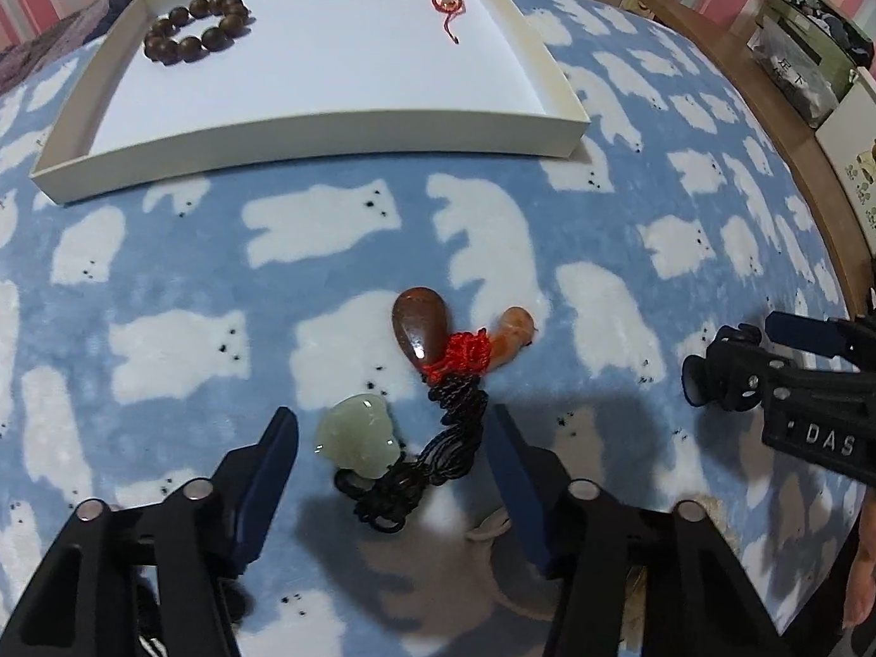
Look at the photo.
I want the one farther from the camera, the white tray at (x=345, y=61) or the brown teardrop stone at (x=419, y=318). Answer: My answer is the white tray.
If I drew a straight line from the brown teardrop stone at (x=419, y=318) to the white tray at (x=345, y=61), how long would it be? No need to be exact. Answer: Roughly 19 centimetres in a straight line.
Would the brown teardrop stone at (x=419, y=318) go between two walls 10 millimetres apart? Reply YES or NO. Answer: NO
